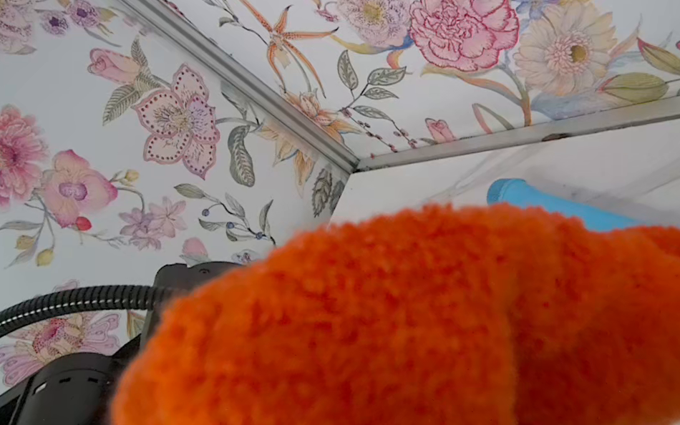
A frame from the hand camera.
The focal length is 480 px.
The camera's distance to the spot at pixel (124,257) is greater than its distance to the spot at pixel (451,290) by 753 millimeters.
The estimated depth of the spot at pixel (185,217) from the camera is 866 millimeters.
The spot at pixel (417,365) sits 63 millimeters from the camera.
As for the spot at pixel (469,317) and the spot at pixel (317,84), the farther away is the spot at pixel (317,84).
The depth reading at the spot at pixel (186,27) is 837 millimeters.
